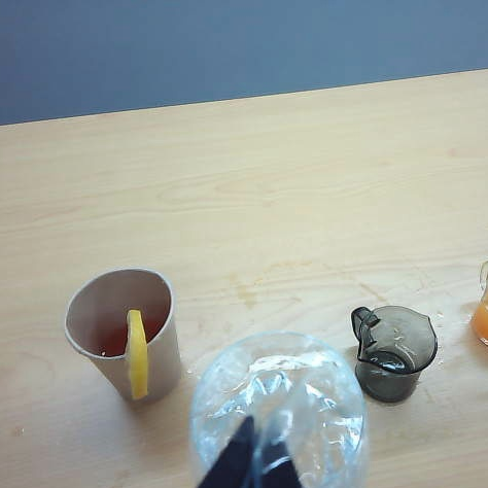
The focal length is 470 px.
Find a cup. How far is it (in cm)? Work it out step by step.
Pixel: (95, 321)
Edge pixels: (114, 271), (128, 398)
Size in the image = √((128 − 114)² + (398 − 271)²) = 128 px
Physical size ≈ 10.3 cm
Depth = focal length × physical size ÷ size in the image = 470 × 10.3 ÷ 128 = 37.8 cm
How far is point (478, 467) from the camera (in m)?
0.351
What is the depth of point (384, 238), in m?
0.507
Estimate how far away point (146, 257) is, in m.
0.479
